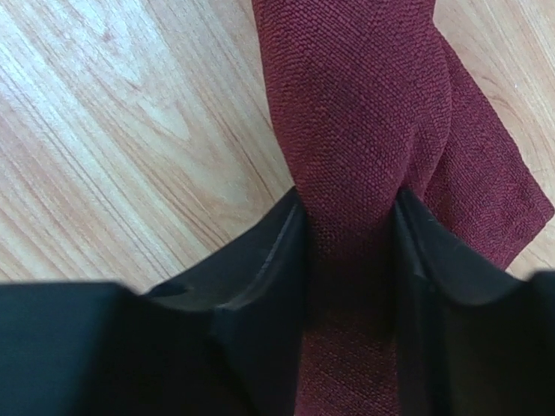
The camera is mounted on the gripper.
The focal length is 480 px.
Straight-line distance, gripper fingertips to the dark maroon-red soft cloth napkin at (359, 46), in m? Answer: 0.052 metres
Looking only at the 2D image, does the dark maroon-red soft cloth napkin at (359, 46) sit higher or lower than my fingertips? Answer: higher
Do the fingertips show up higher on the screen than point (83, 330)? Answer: yes
